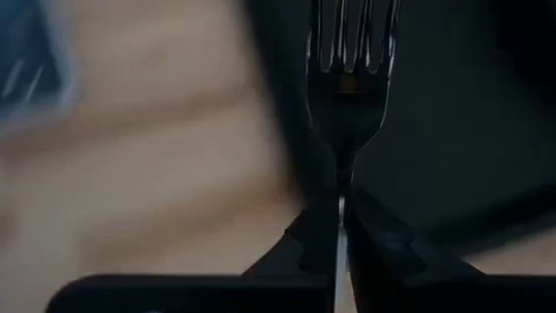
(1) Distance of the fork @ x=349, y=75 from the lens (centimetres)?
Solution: Roughly 9.5cm
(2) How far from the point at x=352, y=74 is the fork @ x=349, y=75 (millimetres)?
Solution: Roughly 1mm
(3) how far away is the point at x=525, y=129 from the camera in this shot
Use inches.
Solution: Roughly 9.0in
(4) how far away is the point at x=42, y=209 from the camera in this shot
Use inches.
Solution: Roughly 9.0in
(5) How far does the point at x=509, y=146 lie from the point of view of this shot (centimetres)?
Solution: Roughly 22.8cm
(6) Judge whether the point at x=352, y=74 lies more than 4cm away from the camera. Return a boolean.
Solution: True
